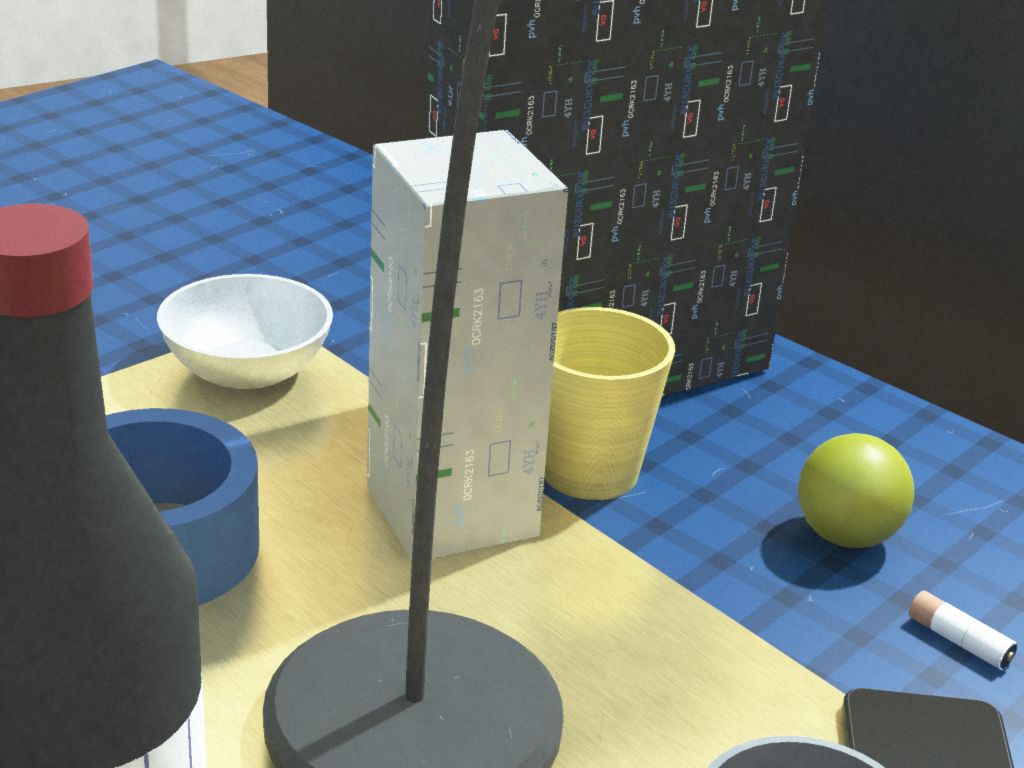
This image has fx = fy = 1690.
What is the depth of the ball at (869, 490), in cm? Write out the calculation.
True span ~ 5.5 cm
Edge pixels: (798, 490), (913, 490)
Span in pixels = 913 - 798 = 115 px
Depth = focal length * true span / span in pixels = 1690 * 5.5 / 115 = 80.8 cm
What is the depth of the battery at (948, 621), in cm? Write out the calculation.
True span ~ 5.2 cm
Edge pixels: (912, 601), (1012, 658)
Span in pixels = sqrt((1012 - 912)**2 + (658 - 601)**2) = 115 px
Depth = focal length * true span / span in pixels = 1690 * 5.2 / 115 = 76.4 cm
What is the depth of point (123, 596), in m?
0.458
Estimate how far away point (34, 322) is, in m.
0.423
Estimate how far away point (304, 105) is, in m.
1.464
